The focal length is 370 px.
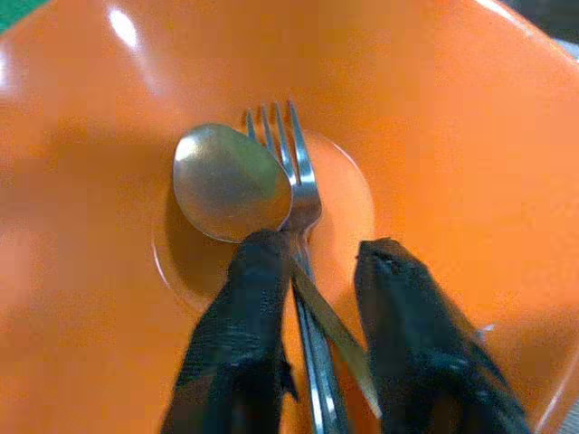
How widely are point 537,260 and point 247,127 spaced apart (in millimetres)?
117

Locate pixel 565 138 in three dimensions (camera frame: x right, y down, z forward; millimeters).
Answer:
(89, -26, 120)

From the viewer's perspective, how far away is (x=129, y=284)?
0.434ft

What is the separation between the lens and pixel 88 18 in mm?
136

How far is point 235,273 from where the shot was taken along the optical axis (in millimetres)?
77

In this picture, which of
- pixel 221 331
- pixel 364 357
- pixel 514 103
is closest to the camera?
pixel 221 331

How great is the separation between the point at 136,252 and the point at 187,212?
0.025 metres

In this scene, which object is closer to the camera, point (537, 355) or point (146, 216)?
point (537, 355)

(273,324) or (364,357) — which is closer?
(273,324)

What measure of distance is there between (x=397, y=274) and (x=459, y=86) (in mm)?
94

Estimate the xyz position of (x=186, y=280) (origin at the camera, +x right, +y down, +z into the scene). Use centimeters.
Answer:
(-4.0, 2.4, 14.2)

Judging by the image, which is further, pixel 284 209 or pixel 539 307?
pixel 284 209

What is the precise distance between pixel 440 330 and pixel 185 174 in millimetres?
114

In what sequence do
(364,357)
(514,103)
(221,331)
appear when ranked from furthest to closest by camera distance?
(514,103) > (364,357) > (221,331)

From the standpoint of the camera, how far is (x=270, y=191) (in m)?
0.143

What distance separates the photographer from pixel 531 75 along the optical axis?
0.125 meters

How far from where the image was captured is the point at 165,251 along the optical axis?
0.145 meters

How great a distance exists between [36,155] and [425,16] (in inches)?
5.81

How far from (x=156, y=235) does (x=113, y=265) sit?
2.0cm

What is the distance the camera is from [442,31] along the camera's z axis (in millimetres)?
133

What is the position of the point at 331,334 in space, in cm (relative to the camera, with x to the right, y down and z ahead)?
(1.1, 3.1, 9.8)

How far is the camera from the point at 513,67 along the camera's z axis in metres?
0.127

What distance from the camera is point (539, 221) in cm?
11.6
